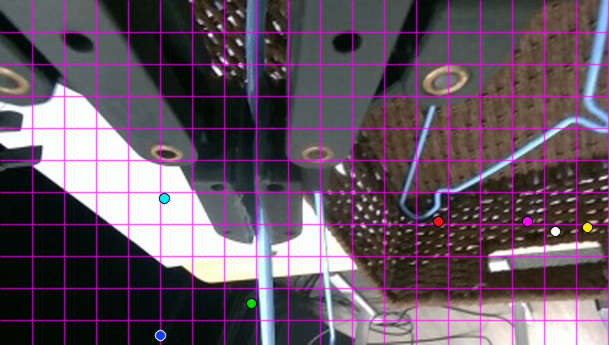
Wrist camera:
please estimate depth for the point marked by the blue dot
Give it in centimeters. 134
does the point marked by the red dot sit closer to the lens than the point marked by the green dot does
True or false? True.
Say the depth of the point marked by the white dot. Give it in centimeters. 32
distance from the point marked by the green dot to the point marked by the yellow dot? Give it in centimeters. 159
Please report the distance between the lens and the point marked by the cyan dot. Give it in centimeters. 57
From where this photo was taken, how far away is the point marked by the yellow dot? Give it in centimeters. 30
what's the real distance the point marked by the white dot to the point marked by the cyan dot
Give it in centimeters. 50
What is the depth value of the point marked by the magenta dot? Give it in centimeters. 34
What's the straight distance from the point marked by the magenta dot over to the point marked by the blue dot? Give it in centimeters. 134
